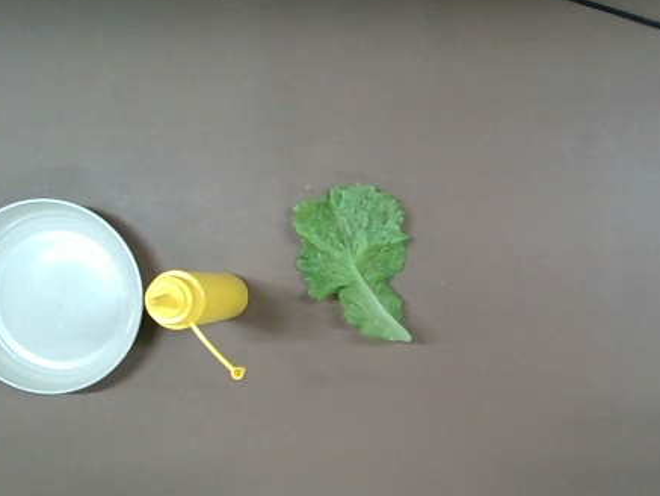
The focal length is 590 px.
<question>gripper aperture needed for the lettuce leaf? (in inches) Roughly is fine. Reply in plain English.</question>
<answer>The lettuce leaf is roughly 4 in across.</answer>
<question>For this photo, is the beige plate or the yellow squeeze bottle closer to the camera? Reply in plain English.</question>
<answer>Out of the beige plate and the yellow squeeze bottle, closest to the camera is the yellow squeeze bottle.</answer>
